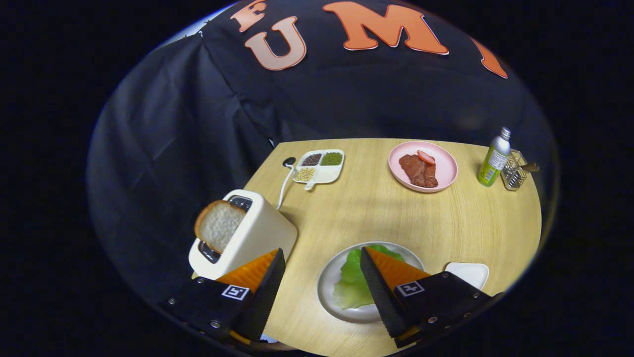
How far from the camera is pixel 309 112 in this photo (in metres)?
0.734

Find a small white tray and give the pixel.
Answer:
[468,273]

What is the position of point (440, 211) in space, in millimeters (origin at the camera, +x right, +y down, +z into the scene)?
(282, 72, 307)

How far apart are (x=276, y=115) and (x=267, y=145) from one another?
0.770 feet

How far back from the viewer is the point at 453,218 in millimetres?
278

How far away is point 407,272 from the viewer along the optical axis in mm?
87

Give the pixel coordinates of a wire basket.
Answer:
(515, 174)

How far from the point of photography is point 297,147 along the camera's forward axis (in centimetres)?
70.7

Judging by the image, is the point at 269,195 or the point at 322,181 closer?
the point at 322,181

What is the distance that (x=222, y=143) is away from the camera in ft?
2.641

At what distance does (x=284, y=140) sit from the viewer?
98.9 cm

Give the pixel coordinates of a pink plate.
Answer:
(446, 171)

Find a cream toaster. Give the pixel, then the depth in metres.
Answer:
[259, 233], 0.253 metres

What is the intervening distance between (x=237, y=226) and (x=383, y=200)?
333 millimetres

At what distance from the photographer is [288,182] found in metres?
0.538

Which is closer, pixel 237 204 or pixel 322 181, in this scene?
pixel 237 204

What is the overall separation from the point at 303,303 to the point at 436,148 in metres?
0.604

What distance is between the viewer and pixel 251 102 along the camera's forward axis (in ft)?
2.553

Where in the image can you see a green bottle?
[494,158]

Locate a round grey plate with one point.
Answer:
(326, 290)

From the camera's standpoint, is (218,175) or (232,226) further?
(218,175)

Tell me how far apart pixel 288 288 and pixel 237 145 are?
0.885m

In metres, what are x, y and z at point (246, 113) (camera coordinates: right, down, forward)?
(-0.449, -0.493, 0.814)
